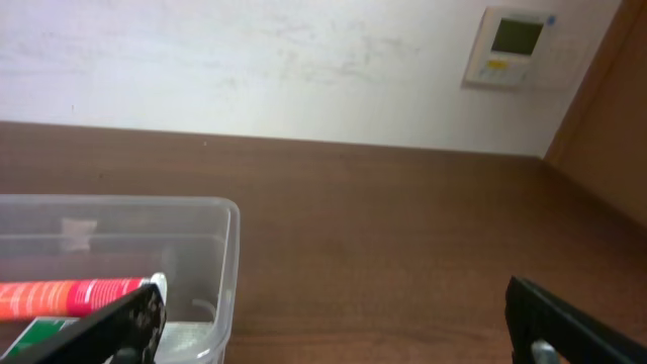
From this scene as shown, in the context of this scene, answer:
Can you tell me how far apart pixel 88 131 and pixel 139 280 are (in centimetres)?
41.8

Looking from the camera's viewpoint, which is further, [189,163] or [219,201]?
[189,163]

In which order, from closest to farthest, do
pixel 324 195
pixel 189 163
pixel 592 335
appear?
pixel 592 335 < pixel 324 195 < pixel 189 163

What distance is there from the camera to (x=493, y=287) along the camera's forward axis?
34.6cm

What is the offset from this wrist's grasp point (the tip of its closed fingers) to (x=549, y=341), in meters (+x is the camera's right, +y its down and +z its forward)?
(0.049, 0.000, -0.025)

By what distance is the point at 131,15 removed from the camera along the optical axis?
49.7 centimetres

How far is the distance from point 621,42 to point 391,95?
1.319 feet

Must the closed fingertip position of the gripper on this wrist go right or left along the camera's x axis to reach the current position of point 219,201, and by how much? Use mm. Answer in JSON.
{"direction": "left", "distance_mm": 80}

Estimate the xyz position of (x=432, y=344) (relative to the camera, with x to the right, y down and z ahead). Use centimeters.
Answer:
(9.5, 13.9, 27.8)

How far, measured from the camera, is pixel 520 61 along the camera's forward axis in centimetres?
58.3

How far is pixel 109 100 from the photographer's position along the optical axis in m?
0.555

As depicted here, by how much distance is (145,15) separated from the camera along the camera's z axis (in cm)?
49.8

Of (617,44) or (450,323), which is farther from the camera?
(617,44)

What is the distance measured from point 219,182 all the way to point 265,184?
0.209ft

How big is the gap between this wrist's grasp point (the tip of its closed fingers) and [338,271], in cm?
25.3

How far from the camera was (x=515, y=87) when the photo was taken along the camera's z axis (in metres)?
0.618

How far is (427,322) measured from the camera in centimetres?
29.8

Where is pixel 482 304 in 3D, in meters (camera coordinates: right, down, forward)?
(0.161, 0.123, 0.323)

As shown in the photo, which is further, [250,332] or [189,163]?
[189,163]

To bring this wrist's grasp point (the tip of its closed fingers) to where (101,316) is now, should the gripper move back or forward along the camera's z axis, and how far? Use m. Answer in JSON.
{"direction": "back", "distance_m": 0.026}

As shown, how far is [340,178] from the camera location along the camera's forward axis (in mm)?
517

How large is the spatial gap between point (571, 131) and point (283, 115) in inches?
22.48

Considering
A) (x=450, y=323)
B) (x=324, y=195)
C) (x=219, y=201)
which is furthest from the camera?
(x=324, y=195)

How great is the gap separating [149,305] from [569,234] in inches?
21.47

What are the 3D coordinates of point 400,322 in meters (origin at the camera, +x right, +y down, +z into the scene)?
(0.072, 0.127, 0.295)

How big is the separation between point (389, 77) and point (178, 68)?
362 millimetres

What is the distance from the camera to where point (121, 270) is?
288 millimetres
